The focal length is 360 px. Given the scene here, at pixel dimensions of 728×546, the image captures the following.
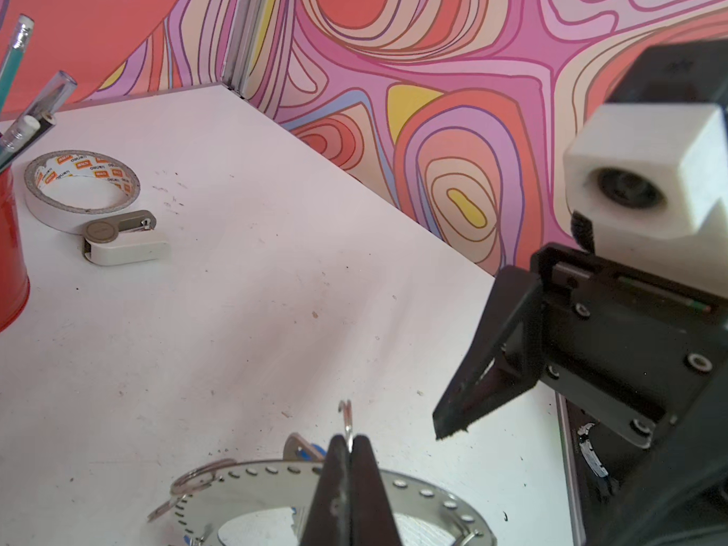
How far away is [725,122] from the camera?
0.293 ft

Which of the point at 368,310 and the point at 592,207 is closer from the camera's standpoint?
the point at 592,207

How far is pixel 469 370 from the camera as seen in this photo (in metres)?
0.157

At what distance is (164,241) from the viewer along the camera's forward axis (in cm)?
33.0

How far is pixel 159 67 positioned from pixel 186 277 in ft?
1.312

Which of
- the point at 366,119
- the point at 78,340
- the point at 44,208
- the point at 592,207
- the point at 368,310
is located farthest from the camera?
the point at 366,119

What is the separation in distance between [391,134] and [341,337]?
1.367 feet

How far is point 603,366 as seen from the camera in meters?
0.170

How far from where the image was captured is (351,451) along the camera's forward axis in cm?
8.7

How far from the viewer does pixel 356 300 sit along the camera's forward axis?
0.436 metres

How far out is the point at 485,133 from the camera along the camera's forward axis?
23.83 inches

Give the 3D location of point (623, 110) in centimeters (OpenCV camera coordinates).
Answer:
(7.5, -4.4, 10.5)

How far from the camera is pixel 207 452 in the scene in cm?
25.8

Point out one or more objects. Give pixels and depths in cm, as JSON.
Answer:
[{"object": "small white gadget", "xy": [124, 243], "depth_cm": 30.4}]

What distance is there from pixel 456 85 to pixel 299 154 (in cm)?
28.3

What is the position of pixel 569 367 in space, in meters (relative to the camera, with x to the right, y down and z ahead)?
(0.100, 0.043, 0.181)

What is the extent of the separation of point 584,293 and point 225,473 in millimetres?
154

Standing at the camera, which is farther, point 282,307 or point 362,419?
point 282,307
